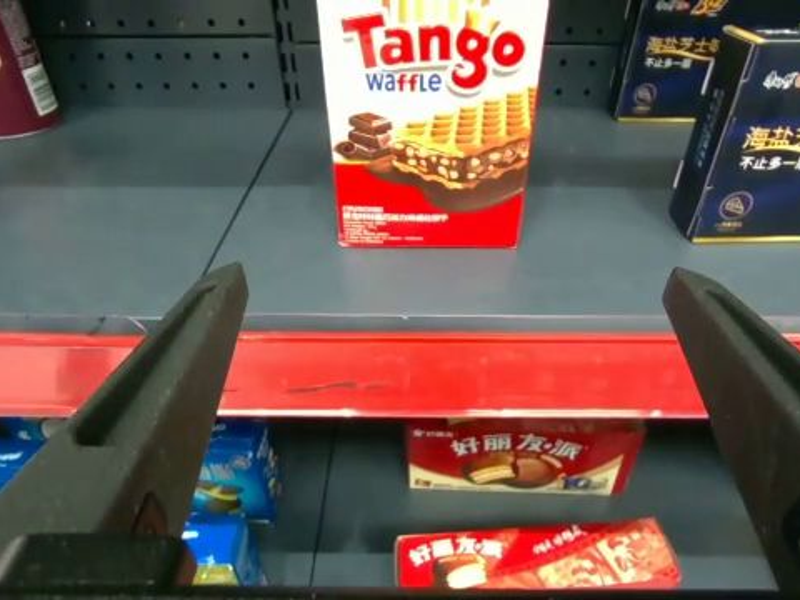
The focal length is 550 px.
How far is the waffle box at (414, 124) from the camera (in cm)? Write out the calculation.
Actual size ≈ 9.5 cm
Opposite edges: (329, 124), (534, 124)
Size in the image = 534 − 329 = 205 px
Distance = focal length × actual size / size in the image = 550 × 9.5 / 205 = 25.5 cm
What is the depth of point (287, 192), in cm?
34.6
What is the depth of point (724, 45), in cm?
26.0
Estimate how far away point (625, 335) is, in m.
0.24
